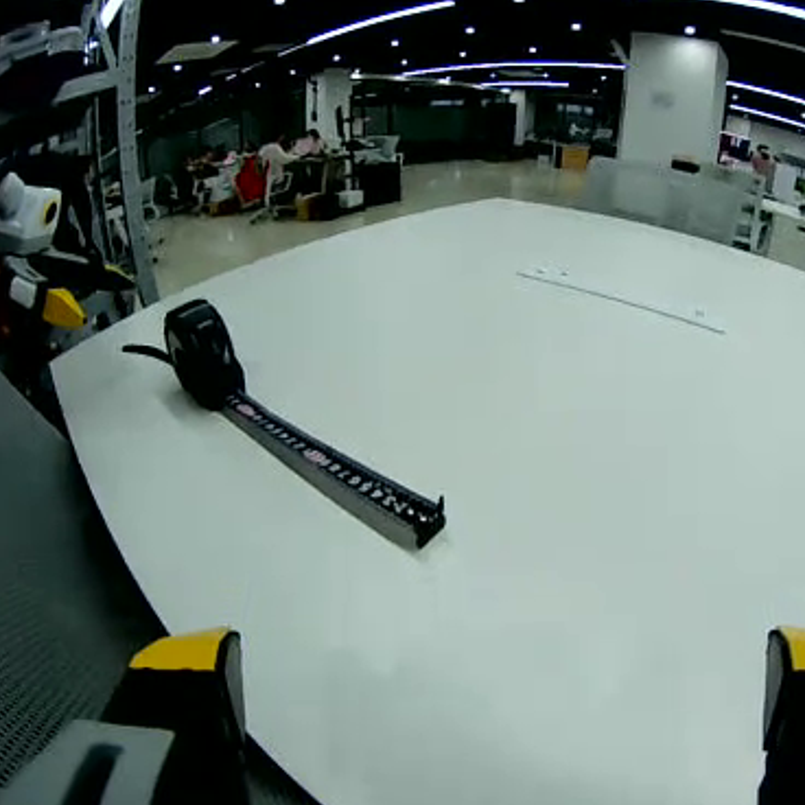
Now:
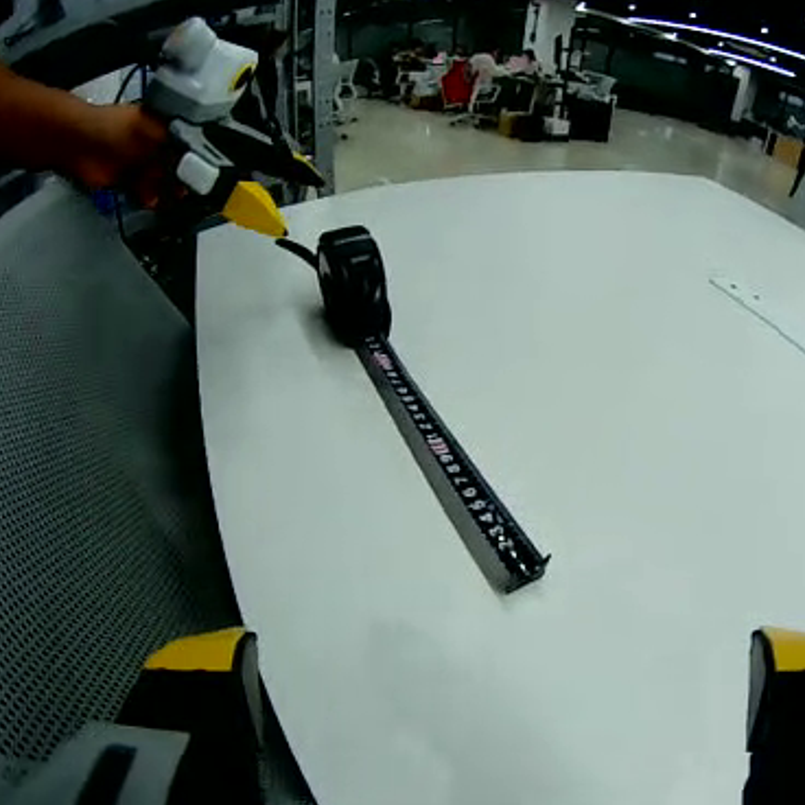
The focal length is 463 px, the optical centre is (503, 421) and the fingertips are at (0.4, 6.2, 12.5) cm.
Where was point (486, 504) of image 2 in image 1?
[372, 483]
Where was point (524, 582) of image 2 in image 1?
[431, 533]
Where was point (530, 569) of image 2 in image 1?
[431, 518]
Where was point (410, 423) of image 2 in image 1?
[284, 449]
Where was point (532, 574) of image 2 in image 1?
[434, 522]
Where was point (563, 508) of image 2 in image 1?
[442, 471]
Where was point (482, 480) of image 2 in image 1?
[362, 466]
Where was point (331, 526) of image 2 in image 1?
[241, 550]
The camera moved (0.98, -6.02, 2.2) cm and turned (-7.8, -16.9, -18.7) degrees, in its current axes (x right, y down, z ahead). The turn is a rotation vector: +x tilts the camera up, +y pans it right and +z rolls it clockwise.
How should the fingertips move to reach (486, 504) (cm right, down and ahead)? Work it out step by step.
In image 1: (372, 483)
Lens distortion: small
Corrected for the turn = (372, 483) rotated by (7.8, 16.9, 18.7) degrees = (508, 398)
Shift in y = 398 - 504 = -106 px
Pixels from centre = 398 - 421 = -23 px
Depth = (focal length * move down - pixels from centre * move ahead) / shift = (463 * (-6.02) - (-23) * 2.2) / (-106) = (-2787.26 - (-50.6)) / (-106) = -2736.66 / (-106) = 25.8 cm
Right of the camera = (x - centre x) * depth / focal length = (486 - 503) * 25.8 / 463 = -0.9 cm
Down from the camera = (y - centre y) * depth / focal length = (504 - 421) * 25.8 / 463 = 4.6 cm
From the fingertips = (right, down, depth) - fingertips = (-0.9, 4.6, 25.8) - (0.4, 6.2, 12.5) = (-1.3, -1.6, 13.3) cm
If I closed now, would that point be between the fingertips? no
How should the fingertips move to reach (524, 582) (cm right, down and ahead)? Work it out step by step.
In image 1: (431, 533)
Lens distortion: small
Corrected for the turn = (431, 533) rotated by (7.8, 16.9, 18.7) degrees = (545, 462)
Shift in y = 462 - 582 = -120 px
Pixels from centre = 462 - 421 = 41 px
Depth = (focal length * move down - pixels from centre * move ahead) / shift = (463 * (-6.02) - 41 * 2.2) / (-120) = (-2787.26 - 90.2) / (-120) = -2877.46 / (-120) = 24.0 cm
Right of the camera: about 1.1 cm
Down from the camera: about 8.7 cm
From the fingertips = (right, down, depth) - fingertips = (1.1, 8.7, 24.0) - (0.4, 6.2, 12.5) = (0.7, 2.5, 11.5) cm
If I closed now, would that point be between the fingertips? no
